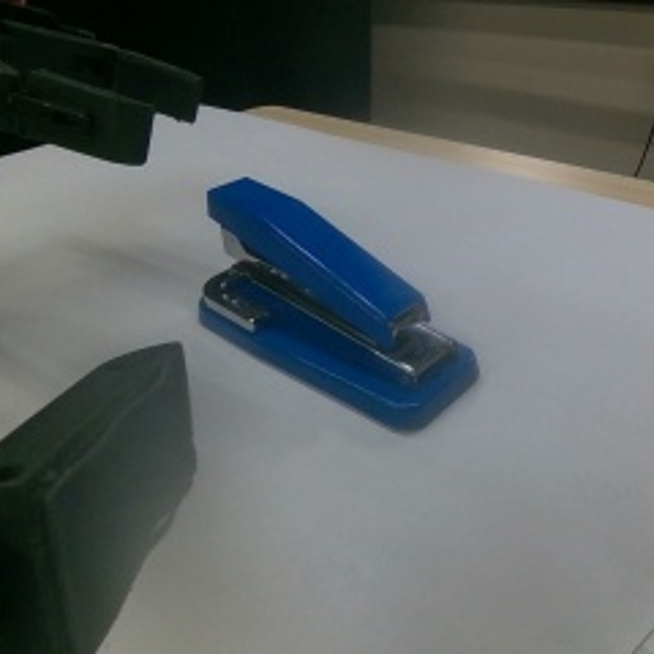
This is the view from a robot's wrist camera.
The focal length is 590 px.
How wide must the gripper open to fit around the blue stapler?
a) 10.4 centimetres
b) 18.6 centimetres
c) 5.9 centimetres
c
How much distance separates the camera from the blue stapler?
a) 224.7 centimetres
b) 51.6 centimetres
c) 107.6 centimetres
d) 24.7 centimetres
d
